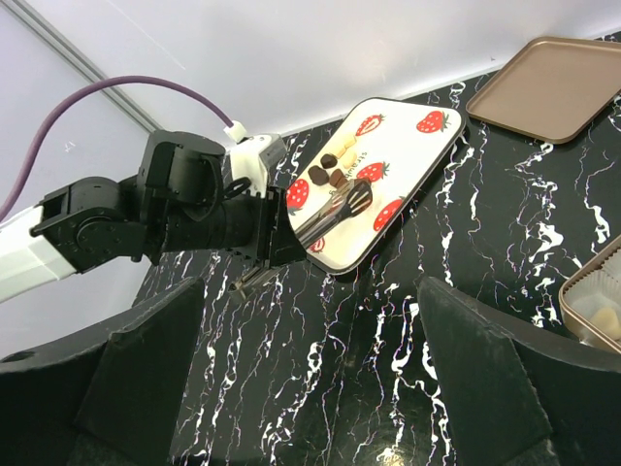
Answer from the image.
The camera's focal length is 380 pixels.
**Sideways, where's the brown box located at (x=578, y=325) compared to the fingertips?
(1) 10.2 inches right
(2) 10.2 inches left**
(1) 10.2 inches right

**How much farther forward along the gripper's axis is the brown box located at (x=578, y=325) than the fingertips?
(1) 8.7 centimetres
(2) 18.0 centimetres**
(1) 8.7 centimetres

